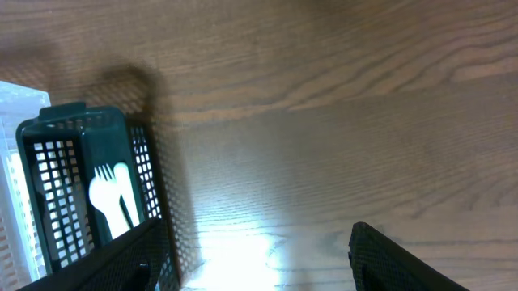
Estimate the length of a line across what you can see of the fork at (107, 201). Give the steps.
Actual span: about 3.9 cm
Opposite edges: (94, 206), (120, 197)
Apparent span = sqrt((120 - 94)^2 + (206 - 197)^2) = 28 px
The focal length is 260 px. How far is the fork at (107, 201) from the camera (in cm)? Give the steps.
Depth = focal length * actual span / apparent span = 260 * 3.9 / 28 = 36.2 cm
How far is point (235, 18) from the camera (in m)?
0.360
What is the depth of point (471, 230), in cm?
36.2
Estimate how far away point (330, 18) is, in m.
0.353
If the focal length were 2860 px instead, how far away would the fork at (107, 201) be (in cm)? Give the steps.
Depth = focal length * actual span / apparent span = 2860 * 3.9 / 28 = 398.4 cm
